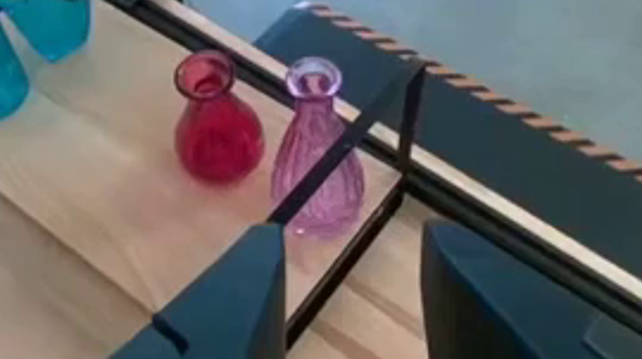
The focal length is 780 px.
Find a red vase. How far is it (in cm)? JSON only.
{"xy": [222, 143], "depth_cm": 56.4}
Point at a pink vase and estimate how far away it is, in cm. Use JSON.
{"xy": [331, 212], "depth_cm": 54.7}
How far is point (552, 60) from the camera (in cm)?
180.7
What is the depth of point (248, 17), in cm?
196.2
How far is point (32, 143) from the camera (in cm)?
63.4
